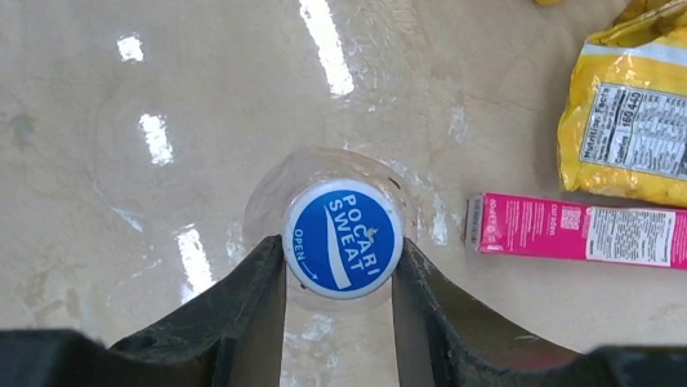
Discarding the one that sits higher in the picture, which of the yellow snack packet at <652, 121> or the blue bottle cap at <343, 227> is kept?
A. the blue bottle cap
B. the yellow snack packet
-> A.
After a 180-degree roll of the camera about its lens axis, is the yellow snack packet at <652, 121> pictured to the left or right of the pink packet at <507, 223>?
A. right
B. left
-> B.
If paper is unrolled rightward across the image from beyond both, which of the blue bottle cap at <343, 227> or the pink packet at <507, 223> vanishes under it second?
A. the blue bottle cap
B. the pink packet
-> B.
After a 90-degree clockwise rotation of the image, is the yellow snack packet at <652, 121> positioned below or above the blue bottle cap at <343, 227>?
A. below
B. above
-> A.
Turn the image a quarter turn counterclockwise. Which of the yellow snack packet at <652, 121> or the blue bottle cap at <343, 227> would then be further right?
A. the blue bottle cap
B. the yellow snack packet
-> A.
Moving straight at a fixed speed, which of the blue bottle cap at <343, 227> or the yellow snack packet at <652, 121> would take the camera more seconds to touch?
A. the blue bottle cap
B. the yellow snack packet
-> B.
